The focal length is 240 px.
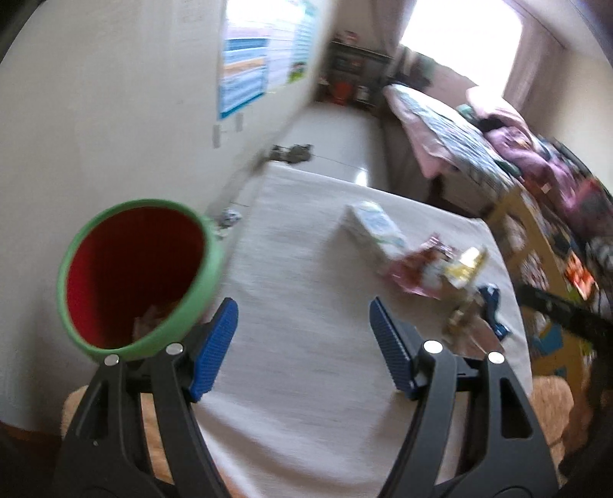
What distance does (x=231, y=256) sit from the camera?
294mm

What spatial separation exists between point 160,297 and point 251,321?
0.270 m

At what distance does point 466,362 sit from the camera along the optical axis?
6.4 centimetres

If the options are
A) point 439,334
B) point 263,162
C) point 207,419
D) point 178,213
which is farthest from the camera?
point 263,162

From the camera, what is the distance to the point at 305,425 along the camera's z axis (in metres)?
0.180

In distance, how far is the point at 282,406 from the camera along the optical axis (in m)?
0.191

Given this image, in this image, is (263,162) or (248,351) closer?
(248,351)

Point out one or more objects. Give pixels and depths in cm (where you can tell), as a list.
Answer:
- bin (209,264): 23.0 cm
- table cover (299,368): 22.1 cm
- smooth paper carton (374,226): 32.3 cm
- white-clothed table (299,276): 29.5 cm
- bed (452,130)

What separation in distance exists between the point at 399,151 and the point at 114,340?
140.5cm

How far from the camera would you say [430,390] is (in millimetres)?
51

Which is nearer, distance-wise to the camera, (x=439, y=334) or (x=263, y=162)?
(x=439, y=334)

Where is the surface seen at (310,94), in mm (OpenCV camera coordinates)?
(47, -1364, 1909)

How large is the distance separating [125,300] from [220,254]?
262 millimetres

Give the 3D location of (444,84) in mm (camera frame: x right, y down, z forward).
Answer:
(1673, -1886, 2004)

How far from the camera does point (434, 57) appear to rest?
6.006 ft

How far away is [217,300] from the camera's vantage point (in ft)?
0.823

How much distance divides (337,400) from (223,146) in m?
0.850

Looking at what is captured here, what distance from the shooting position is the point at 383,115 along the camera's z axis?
2.033 meters
